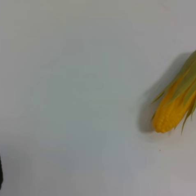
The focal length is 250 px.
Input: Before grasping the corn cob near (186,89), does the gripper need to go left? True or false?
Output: false
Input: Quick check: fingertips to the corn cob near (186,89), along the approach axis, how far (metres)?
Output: 0.254 metres
